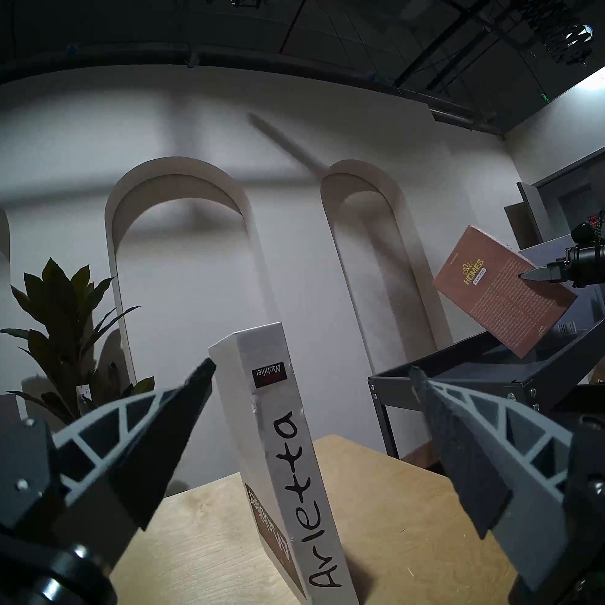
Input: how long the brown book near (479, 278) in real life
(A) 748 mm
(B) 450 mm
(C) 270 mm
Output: C
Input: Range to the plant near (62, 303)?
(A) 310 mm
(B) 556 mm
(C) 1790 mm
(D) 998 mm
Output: D
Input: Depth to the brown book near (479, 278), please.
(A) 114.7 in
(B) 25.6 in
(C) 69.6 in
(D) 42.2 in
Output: B
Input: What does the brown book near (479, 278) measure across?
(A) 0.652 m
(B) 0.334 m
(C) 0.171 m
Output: C
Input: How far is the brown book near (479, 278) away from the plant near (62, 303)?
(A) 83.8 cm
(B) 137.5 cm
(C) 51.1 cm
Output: B
